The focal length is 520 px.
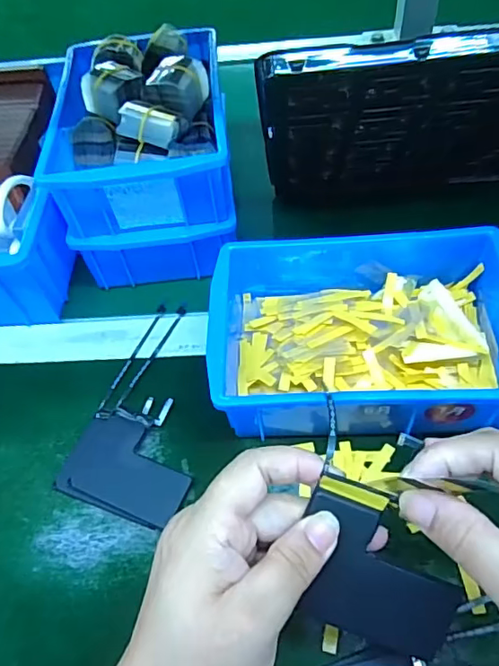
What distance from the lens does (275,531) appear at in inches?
8.73

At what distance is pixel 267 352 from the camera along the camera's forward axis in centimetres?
37.5

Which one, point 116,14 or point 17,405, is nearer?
point 17,405

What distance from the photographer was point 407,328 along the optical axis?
0.370 m

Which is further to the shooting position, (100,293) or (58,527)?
(100,293)

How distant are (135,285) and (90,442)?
149mm

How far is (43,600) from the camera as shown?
310 mm

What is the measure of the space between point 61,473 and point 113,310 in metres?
0.148

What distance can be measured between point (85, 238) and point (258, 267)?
5.35 inches

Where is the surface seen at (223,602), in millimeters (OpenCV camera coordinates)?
(-9, 97, 190)

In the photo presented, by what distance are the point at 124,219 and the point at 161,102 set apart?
9.6 cm

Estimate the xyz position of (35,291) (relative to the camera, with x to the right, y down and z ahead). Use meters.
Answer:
(-0.165, -0.032, 0.404)

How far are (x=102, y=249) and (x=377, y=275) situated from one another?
0.707 ft

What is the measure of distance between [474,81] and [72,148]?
287 millimetres

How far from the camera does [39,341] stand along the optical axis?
0.427 meters

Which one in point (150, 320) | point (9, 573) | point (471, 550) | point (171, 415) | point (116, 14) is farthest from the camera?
point (116, 14)

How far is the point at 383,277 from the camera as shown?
398 mm

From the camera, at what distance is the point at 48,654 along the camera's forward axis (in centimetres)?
29.4

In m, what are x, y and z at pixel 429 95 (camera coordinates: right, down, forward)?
(0.107, -0.141, 0.312)

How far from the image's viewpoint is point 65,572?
31.8 cm

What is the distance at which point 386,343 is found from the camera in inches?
14.31

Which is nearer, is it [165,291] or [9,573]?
[9,573]

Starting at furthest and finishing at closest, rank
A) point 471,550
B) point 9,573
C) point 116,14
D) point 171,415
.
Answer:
point 116,14 > point 171,415 > point 9,573 > point 471,550
